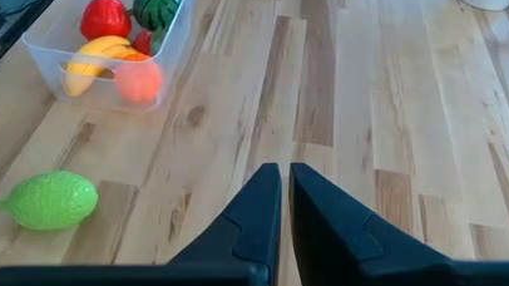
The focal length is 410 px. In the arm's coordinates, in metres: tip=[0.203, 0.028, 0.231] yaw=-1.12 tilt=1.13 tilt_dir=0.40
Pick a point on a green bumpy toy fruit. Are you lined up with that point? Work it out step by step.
Green bumpy toy fruit: at (50, 202)
Where the gripper would land, going straight down: below the image
Gap right in the image ≈ -0.149 m
Gap up in the image ≈ 0.111 m
Image right, in the arm's axes = (cos(yaw), sin(yaw)) = (cos(-1.12), sin(-1.12)) = (0.436, -0.900)
Image up, in the arm's axes = (-sin(yaw), cos(yaw)) = (0.900, 0.436)
Move = gap right × image right + gap up × image up = -0.149 × (0.436, -0.900) + 0.111 × (0.900, 0.436) = (0.035, 0.182) m
New position = tip + move = (0.203, 0.028) + (0.035, 0.182) = (0.238, 0.210) m
Length of the move = √(0.035² + 0.182²) = 0.185 m
Lined up (within 0.02 m)? 0.185 ≥ 0.02, so no
